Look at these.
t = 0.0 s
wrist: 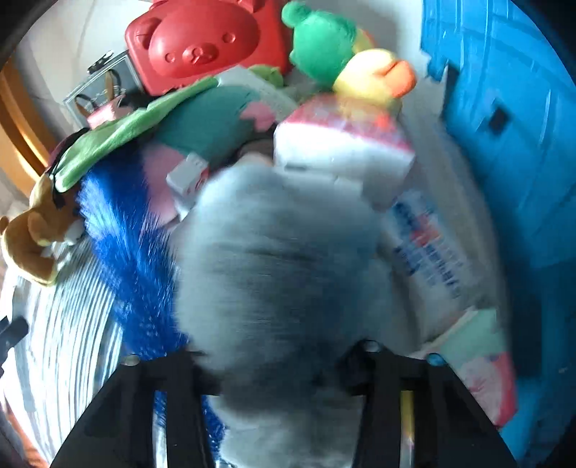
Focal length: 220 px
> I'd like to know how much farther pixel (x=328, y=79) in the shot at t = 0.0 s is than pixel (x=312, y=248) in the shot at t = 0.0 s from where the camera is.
12.1cm
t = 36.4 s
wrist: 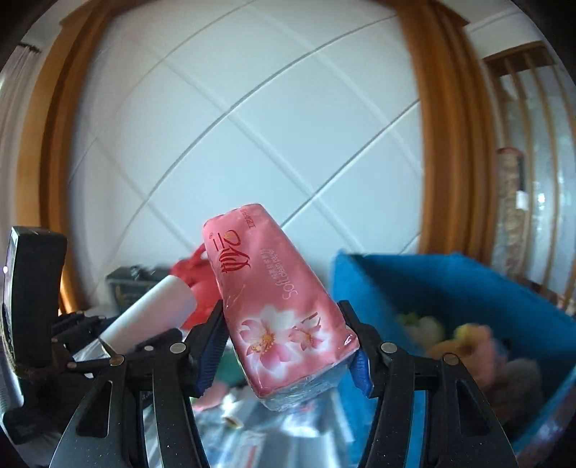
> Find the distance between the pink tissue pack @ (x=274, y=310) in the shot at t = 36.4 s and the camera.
9.9cm
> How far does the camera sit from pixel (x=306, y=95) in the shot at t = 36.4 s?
68.2cm
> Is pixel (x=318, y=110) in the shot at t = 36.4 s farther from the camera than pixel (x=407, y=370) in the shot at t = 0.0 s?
yes
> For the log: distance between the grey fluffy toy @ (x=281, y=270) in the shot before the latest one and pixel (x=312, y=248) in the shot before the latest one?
1.4cm
